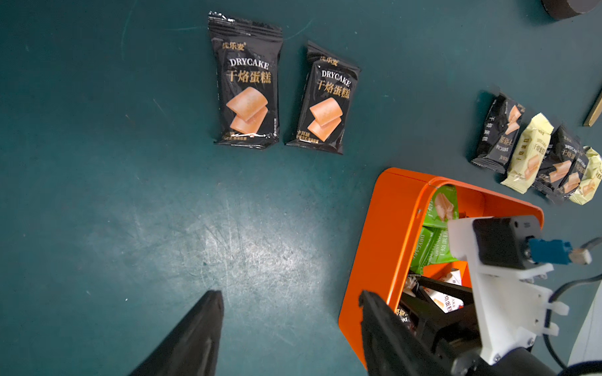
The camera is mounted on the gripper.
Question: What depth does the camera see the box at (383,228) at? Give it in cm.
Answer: 21.0 centimeters

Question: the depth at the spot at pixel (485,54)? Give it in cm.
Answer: 24.7 centimeters

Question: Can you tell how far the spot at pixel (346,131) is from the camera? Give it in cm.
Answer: 20.4 centimeters

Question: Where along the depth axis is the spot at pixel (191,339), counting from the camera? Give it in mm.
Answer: 67 millimeters

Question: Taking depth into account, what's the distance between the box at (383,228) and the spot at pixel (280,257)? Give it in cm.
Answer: 9.9 centimeters

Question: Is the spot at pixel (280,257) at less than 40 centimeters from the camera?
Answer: yes

